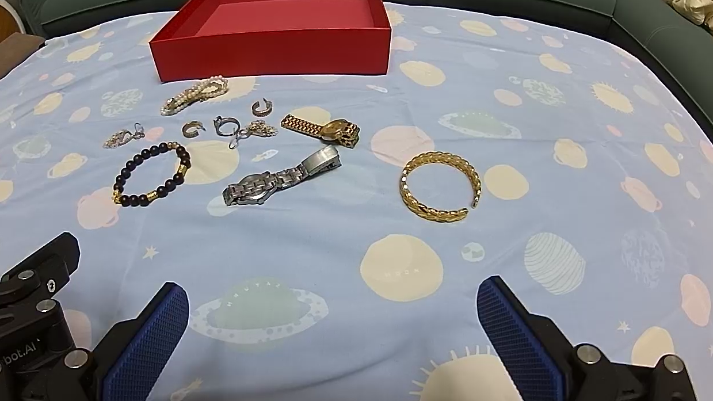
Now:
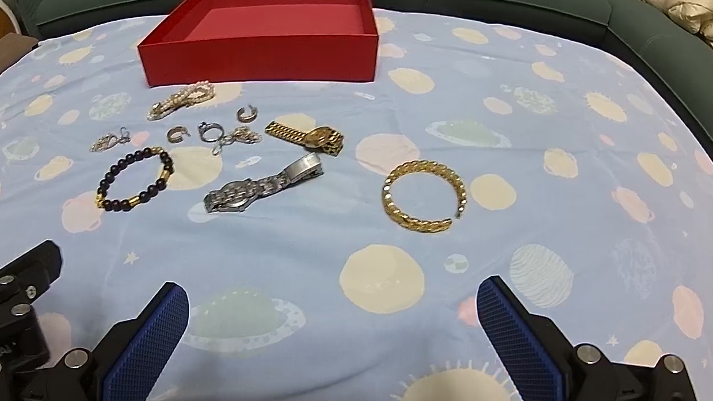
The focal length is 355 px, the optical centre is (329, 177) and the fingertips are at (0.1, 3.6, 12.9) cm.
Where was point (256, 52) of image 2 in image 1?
[268, 46]
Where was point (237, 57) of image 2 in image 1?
[249, 52]
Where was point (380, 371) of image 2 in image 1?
[400, 359]
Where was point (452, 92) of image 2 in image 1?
[462, 85]
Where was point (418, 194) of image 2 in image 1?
[434, 184]
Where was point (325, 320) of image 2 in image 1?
[346, 309]
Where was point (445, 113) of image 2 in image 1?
[457, 104]
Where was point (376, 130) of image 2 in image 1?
[390, 122]
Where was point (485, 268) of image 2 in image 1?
[500, 257]
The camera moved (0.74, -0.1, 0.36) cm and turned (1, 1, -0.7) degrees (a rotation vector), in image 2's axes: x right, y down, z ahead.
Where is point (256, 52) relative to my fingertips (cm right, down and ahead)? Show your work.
In image 1: (268, 46)
Lens distortion: small
Corrected for the turn = (268, 46) rotated by (-1, -1, 0.7) degrees = (264, 52)
Parallax in x = 264 - 256 = 8 px, too small to triangulate
Estimated depth ≈ 30.8 cm
Right of the camera ≈ -6.8 cm
Down from the camera ≈ -11.6 cm
Offset = (right, down, depth) - fingertips = (-6.8, -11.6, 30.8) - (0.1, 3.6, 12.9) = (-6.9, -15.2, 17.9) cm
Between the fingers? no
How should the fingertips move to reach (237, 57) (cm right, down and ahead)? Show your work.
In image 1: (249, 52)
Lens distortion: small
Corrected for the turn = (249, 52) rotated by (-1, -1, 0.7) degrees = (244, 57)
Parallax in x = 244 - 237 = 7 px, too small to triangulate
Estimated depth ≈ 31.3 cm
Right of the camera ≈ -8.6 cm
Down from the camera ≈ -11.3 cm
Offset = (right, down, depth) - fingertips = (-8.6, -11.3, 31.3) - (0.1, 3.6, 12.9) = (-8.7, -14.9, 18.4) cm
Between the fingers? no
